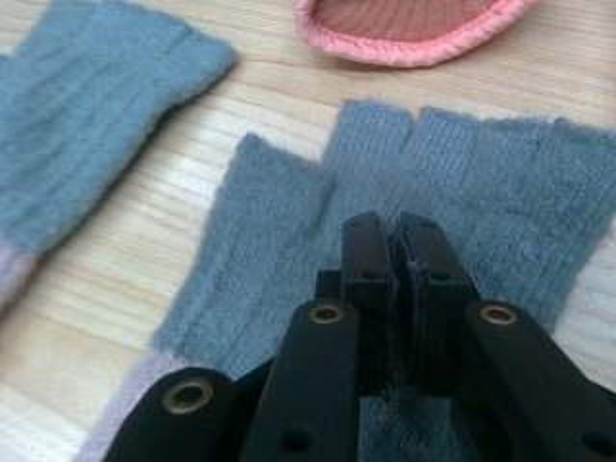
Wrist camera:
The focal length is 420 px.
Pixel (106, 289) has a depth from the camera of 0.134 m.
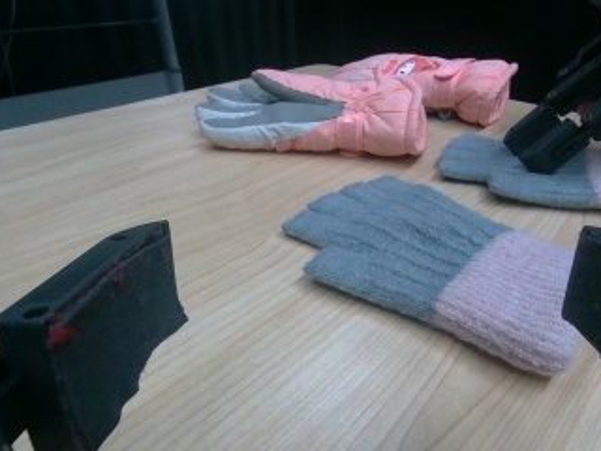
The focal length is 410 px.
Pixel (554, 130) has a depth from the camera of 0.260 m.
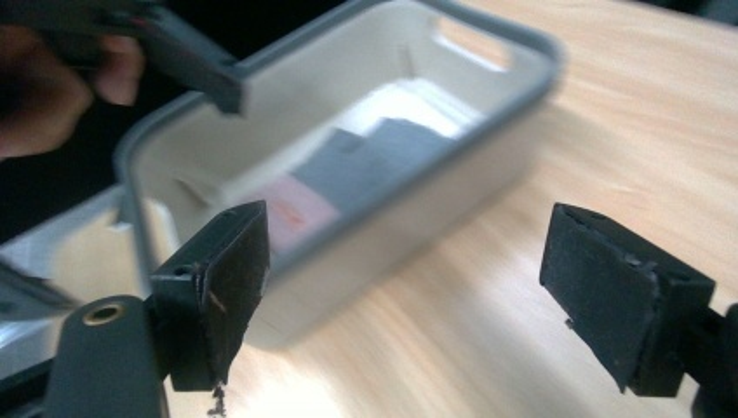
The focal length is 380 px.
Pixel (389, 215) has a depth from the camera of 0.208 m.
